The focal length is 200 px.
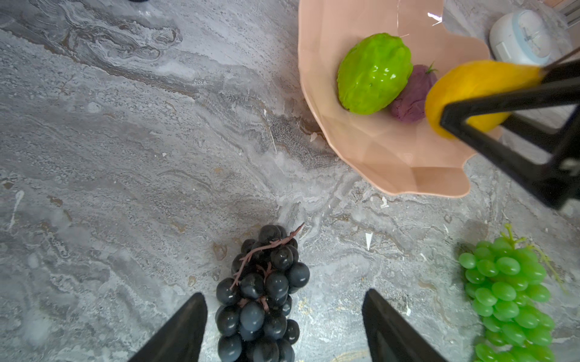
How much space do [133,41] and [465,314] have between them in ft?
1.605

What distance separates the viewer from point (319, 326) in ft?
0.698

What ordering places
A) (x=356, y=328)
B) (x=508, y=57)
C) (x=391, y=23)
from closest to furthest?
1. (x=356, y=328)
2. (x=391, y=23)
3. (x=508, y=57)

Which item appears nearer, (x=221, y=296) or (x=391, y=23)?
(x=221, y=296)

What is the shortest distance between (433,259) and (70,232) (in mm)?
387

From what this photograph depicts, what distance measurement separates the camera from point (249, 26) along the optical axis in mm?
240

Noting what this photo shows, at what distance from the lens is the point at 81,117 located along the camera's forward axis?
0.182 m

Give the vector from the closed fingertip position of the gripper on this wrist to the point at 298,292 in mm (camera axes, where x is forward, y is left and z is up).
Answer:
(117, -15, -52)

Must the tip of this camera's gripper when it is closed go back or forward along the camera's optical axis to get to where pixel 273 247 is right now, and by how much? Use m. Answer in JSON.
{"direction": "forward", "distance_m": 0.066}

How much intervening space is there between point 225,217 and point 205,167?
5.1 cm

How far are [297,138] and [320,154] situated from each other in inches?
1.28

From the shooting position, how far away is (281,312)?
164mm

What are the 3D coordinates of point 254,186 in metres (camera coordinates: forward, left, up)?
(0.215, 0.032, 0.000)

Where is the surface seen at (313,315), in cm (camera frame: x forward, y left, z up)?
(21.3, -3.1, -12.6)

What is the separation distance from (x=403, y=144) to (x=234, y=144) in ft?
0.687

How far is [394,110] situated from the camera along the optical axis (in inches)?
9.90

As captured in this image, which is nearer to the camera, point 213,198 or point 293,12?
point 213,198

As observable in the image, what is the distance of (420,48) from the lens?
0.265 meters

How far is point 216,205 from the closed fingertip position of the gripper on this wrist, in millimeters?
131

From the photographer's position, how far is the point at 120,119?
19.0cm

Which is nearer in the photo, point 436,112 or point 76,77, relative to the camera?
point 436,112

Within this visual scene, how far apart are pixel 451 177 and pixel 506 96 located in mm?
107

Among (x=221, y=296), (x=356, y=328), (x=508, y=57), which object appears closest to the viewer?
(x=221, y=296)

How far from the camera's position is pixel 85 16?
0.195 metres

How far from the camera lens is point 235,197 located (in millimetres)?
208

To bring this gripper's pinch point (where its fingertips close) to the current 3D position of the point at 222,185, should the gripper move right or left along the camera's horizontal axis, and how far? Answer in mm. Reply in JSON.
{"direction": "left", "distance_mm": 62}

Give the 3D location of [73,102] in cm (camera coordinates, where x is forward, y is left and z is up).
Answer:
(18.2, 18.9, 7.1)
